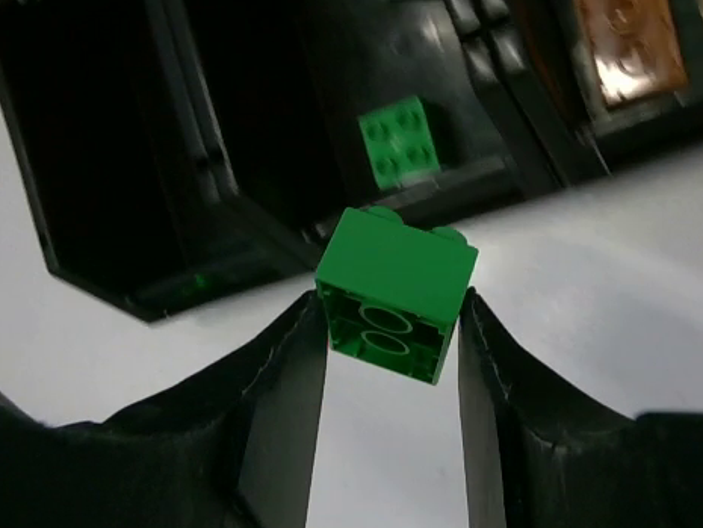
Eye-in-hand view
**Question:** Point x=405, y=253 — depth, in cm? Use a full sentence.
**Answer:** Relative to the camera, point x=405, y=253 sits at a depth of 12.9 centimeters.

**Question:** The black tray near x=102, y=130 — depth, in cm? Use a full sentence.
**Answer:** Relative to the camera, the black tray near x=102, y=130 sits at a depth of 34.0 centimeters.

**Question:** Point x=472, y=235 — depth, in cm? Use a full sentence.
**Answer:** Relative to the camera, point x=472, y=235 sits at a depth of 27.1 centimeters.

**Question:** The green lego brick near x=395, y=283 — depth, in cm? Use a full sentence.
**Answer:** Relative to the camera, the green lego brick near x=395, y=283 sits at a depth of 12.6 centimeters.

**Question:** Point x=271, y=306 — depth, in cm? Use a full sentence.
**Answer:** Relative to the camera, point x=271, y=306 sits at a depth of 34.0 centimeters.

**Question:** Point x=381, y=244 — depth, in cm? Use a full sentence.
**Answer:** Relative to the camera, point x=381, y=244 sits at a depth of 13.0 centimeters.

